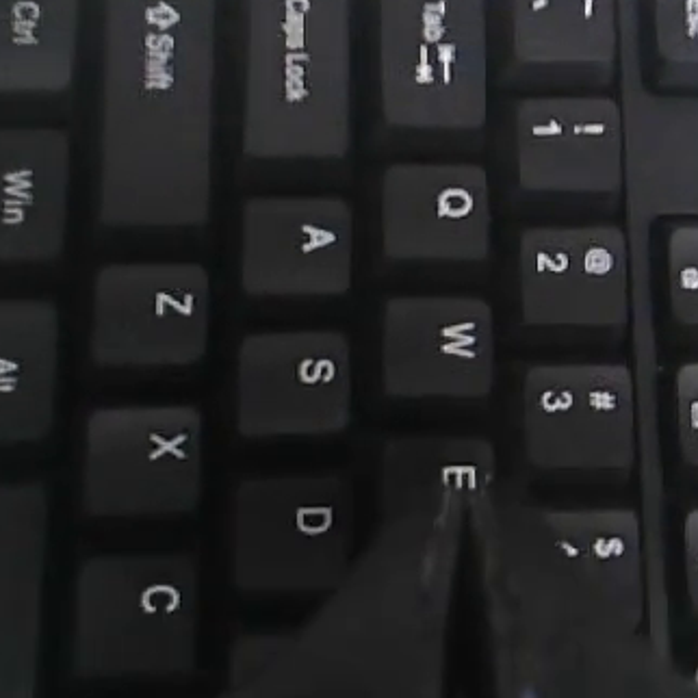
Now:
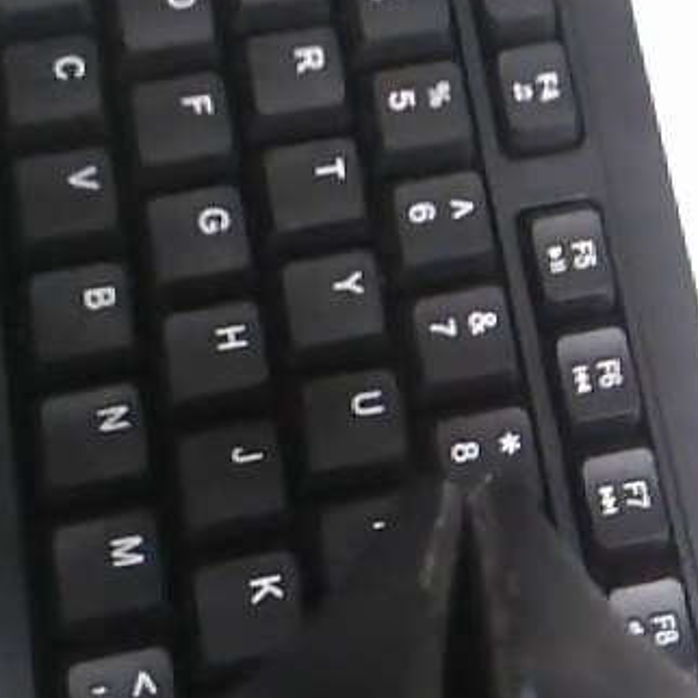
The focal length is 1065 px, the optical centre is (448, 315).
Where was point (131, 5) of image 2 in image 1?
[249, 520]
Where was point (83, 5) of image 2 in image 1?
[190, 511]
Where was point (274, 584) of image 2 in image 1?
out of view
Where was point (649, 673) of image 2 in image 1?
on the gripper
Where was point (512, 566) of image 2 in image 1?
on the gripper
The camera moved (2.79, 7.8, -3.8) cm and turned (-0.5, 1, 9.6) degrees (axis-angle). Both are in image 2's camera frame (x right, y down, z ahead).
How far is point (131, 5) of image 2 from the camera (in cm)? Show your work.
In image 1: (249, 520)
Lens distortion: small
Corrected for the turn = (249, 520) rotated by (0.5, -1, -9.6) degrees = (266, 543)
Disparity in y = 543 - 5 = 538 px
Pixels from centre = 543 - 315 = 228 px
Depth = (focal length × move down - pixels from centre × move ahead) / disparity = (1065 × 7.8 - 228 × (-3.8)) / 538 = (8307 - (-866.4)) / 538 = 9173.4 / 538 = 17.1 cm
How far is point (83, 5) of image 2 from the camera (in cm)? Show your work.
In image 1: (190, 511)
Lens distortion: small
Corrected for the turn = (190, 511) rotated by (0.5, -1, -9.6) degrees = (206, 544)
Disparity in y = 544 - 5 = 539 px
Pixels from centre = 544 - 315 = 229 px
Depth = (focal length × move down - pixels from centre × move ahead) / disparity = (1065 × 7.8 - 229 × (-3.8)) / 539 = (8307 - (-870.2)) / 539 = 9177.2 / 539 = 17.0 cm
